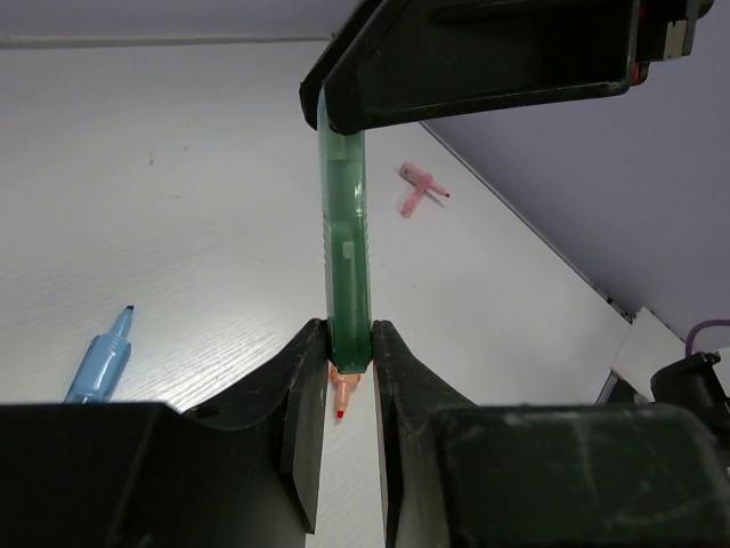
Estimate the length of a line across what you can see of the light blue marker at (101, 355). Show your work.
Physical span ≈ 2.7 cm
Endpoints: (88, 349), (123, 366)
Span in the image = √((123 − 88)² + (366 − 349)²) = 39 px
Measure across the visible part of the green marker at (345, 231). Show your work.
Physical span ≈ 1.2 cm
Endpoints: (324, 233), (366, 231)
Span in the image = √((366 − 324)² + (233 − 231)²) = 42 px
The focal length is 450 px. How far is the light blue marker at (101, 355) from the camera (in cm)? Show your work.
Depth = focal length × physical span / span in the image = 450 × 2.7 / 39 = 31.2 cm
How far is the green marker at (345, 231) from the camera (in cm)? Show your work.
Depth = focal length × physical span / span in the image = 450 × 1.2 / 42 = 12.9 cm
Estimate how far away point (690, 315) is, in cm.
65.6
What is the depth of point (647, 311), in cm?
68.6
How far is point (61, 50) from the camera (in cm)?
48.9
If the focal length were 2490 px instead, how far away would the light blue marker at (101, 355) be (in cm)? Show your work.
Depth = focal length × physical span / span in the image = 2490 × 2.7 / 39 = 172.4 cm
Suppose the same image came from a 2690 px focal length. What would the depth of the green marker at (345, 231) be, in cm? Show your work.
Depth = focal length × physical span / span in the image = 2690 × 1.2 / 42 = 76.9 cm
